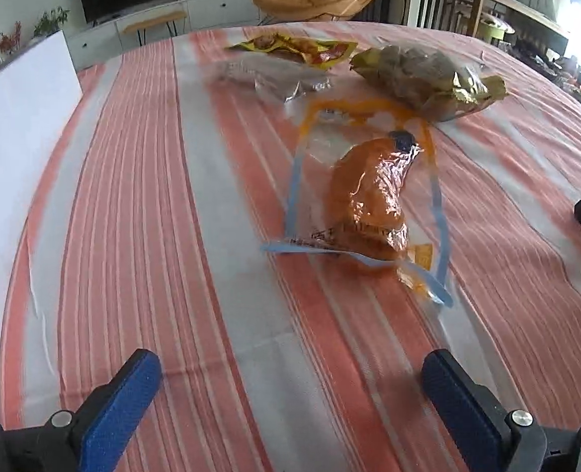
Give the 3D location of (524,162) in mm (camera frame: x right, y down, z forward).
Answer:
(191, -65, 196)

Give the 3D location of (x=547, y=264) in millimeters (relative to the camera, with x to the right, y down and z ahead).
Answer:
(148, 13, 132)

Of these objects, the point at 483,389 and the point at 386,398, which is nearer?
the point at 483,389

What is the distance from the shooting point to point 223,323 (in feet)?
0.37

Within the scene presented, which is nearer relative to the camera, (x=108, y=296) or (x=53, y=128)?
(x=108, y=296)

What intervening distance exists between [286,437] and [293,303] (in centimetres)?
5.2

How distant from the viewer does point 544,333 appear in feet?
0.35

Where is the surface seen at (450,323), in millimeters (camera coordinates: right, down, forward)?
(67, 35, 113)

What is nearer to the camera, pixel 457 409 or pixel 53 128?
pixel 457 409

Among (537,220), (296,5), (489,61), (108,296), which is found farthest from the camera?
(296,5)

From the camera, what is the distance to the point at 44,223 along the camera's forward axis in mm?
151

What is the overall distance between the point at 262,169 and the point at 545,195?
204 millimetres

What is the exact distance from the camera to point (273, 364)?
10.4 cm

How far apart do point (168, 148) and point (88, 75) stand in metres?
0.32

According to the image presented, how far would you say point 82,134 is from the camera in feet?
0.71

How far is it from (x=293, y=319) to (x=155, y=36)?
8.513 feet

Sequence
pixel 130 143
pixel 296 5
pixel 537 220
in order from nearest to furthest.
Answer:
1. pixel 537 220
2. pixel 130 143
3. pixel 296 5

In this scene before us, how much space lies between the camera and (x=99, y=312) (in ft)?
0.38

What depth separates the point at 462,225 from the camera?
147 mm

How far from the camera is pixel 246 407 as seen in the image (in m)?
0.09

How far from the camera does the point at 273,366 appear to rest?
103 millimetres

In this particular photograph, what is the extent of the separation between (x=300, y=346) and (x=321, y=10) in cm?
176.8

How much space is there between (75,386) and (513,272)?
0.21 meters
